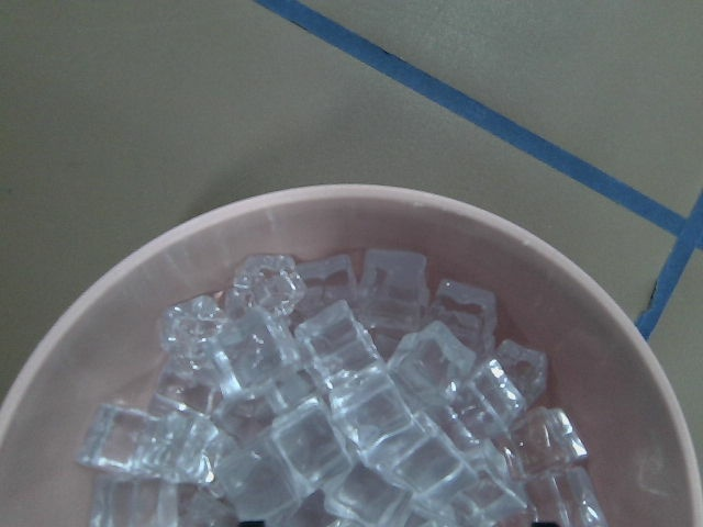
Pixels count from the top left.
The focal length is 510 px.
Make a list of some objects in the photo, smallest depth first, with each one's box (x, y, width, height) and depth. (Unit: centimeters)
1. pink bowl: [0, 186, 703, 341], 16.1 cm
2. clear plastic ice cube: [77, 404, 81, 70], 17.4 cm
3. clear plastic ice cube: [216, 440, 87, 85], 17.5 cm
4. clear plastic ice cube: [271, 397, 81, 96], 17.5 cm
5. clear plastic ice cube: [211, 307, 88, 92], 17.6 cm
6. clear plastic ice cube: [325, 463, 87, 64], 17.6 cm
7. clear plastic ice cube: [134, 411, 92, 74], 17.6 cm
8. clear plastic ice cube: [330, 368, 82, 84], 17.7 cm
9. clear plastic ice cube: [90, 474, 90, 53], 18.0 cm
10. clear plastic ice cube: [295, 301, 87, 87], 18.0 cm
11. clear plastic ice cube: [160, 295, 68, 65], 18.1 cm
12. clear plastic ice cube: [388, 322, 88, 85], 18.1 cm
13. clear plastic ice cube: [450, 359, 76, 79], 18.3 cm
14. clear plastic ice cube: [225, 255, 80, 63], 18.3 cm
15. clear plastic ice cube: [525, 467, 82, 60], 18.4 cm
16. clear plastic ice cube: [496, 407, 92, 69], 18.6 cm
17. clear plastic ice cube: [357, 249, 72, 83], 18.6 cm
18. clear plastic ice cube: [295, 254, 62, 64], 18.8 cm
19. clear plastic ice cube: [428, 279, 68, 78], 18.8 cm
20. clear plastic ice cube: [495, 339, 53, 67], 19.0 cm

